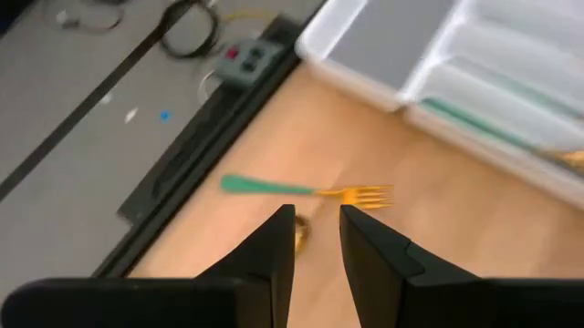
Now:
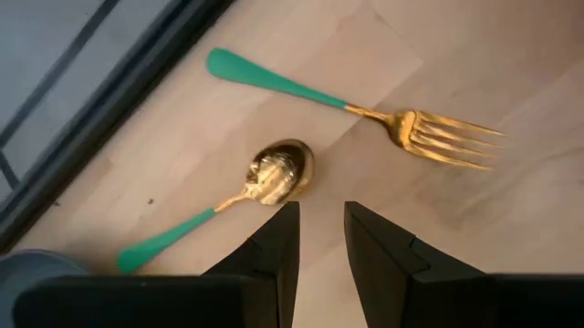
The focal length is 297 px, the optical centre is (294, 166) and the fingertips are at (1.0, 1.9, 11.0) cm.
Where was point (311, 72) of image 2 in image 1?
[288, 178]
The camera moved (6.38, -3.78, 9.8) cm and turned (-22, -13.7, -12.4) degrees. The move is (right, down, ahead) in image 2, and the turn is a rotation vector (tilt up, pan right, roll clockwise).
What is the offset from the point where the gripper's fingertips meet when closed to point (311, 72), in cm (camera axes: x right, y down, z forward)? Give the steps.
In image 1: (288, 178)
Lens distortion: small
With the camera's turn undone = (288, 178) rotated by (22, 13.7, 12.4) degrees = (373, 65)
Shift in x = 373 - 311 = 62 px
Pixels from centre = 373 - 294 = 79 px
Depth = (focal length · move right - pixels from centre · move ahead) / shift = (297 · 6.38 - 79 · 9.8) / 62 = (1894.86 - 774.2) / 62 = 1120.66 / 62 = 18.1 cm
Right of the camera = (x - centre x) · depth / focal length = (311 - 294) · 18.1 / 297 = 1.0 cm
Down from the camera = (y - centre y) · depth / focal length = (72 - 166) · 18.1 / 297 = -5.7 cm
From the fingertips = (right, down, depth) - fingertips = (1.0, -5.7, 18.1) - (1.0, 1.9, 11.0) = (0.0, -7.6, 7.1) cm
Between the fingers? no
